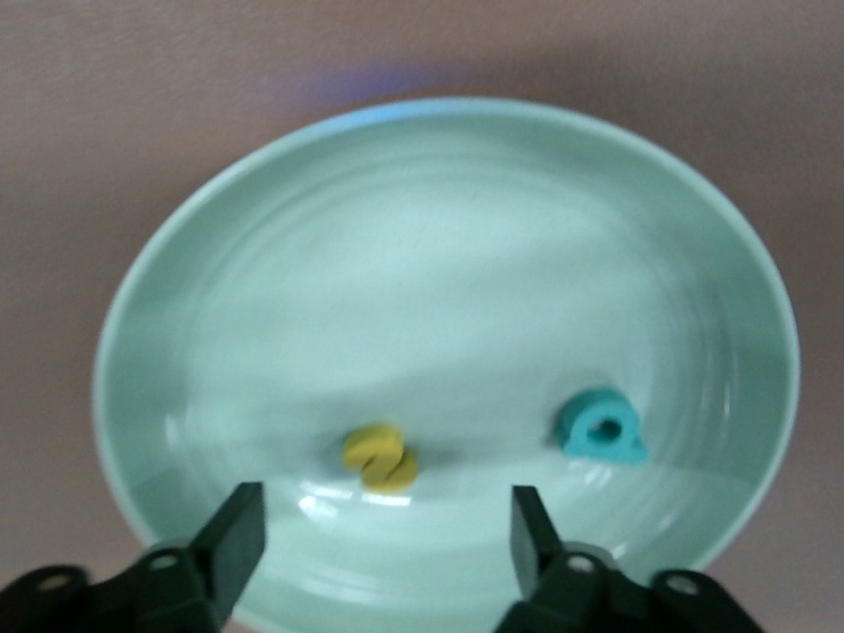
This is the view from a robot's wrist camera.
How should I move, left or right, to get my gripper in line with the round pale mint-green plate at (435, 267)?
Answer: right
